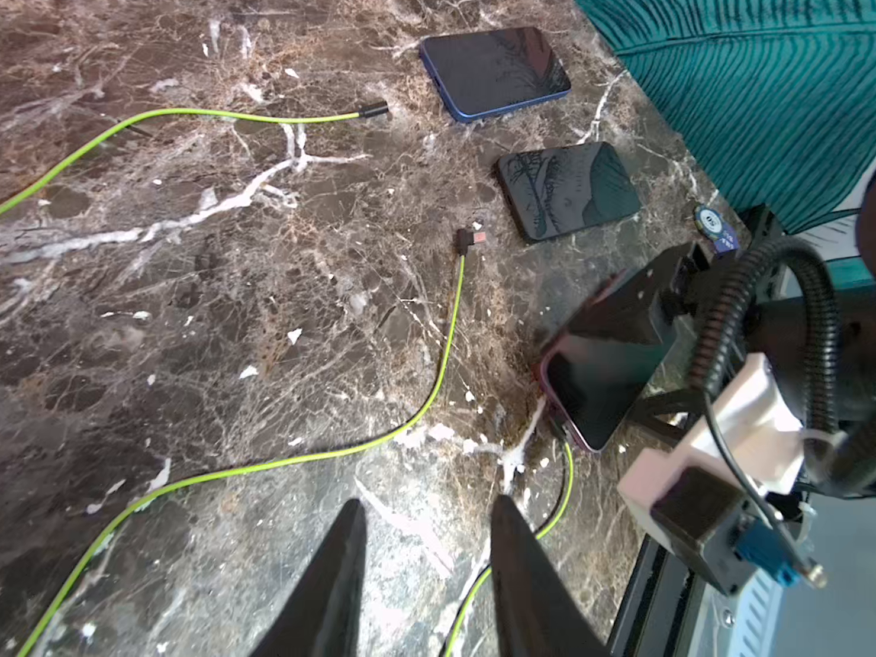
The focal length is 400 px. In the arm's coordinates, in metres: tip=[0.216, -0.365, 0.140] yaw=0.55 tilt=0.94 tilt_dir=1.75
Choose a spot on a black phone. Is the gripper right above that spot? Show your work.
Black phone: pixel (569, 190)
Going straight down, the gripper lands at: (318, 488)
Gap right in the image ≈ 0.188 m
Gap up in the image ≈ 0.209 m
Image right, in the arm's axes = (cos(yaw), sin(yaw)) = (cos(0.55), sin(0.55)) = (0.853, 0.523)
Image up, in the arm's axes = (-sin(yaw), cos(yaw)) = (-0.523, 0.853)
Move = gap right * image right + gap up * image up = 0.188 * (0.853, 0.523) + 0.209 * (-0.523, 0.853) = (0.051, 0.277) m
New position = tip + move = (0.216, -0.365) + (0.051, 0.277) = (0.267, -0.088) m
Distance to move = sqrt(0.051^2 + 0.277^2) = 0.282 m
Lined up (within 0.02 m)? 0.282 >= 0.02, so no
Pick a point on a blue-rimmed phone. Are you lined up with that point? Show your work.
Blue-rimmed phone: pixel (495, 70)
Going straight down, the gripper lands at: (318, 488)
Gap right in the image ≈ 0.119 m
Gap up in the image ≈ 0.303 m
Image right, in the arm's axes = (cos(yaw), sin(yaw)) = (cos(0.55), sin(0.55)) = (0.853, 0.523)
Image up, in the arm's axes = (-sin(yaw), cos(yaw)) = (-0.523, 0.853)
Move = gap right * image right + gap up * image up = 0.119 * (0.853, 0.523) + 0.303 * (-0.523, 0.853) = (-0.057, 0.321) m
New position = tip + move = (0.216, -0.365) + (-0.057, 0.321) = (0.159, -0.044) m
Distance to move = sqrt((-0.057)^2 + 0.321^2) = 0.326 m
Lined up (within 0.02 m)? 0.326 >= 0.02, so no
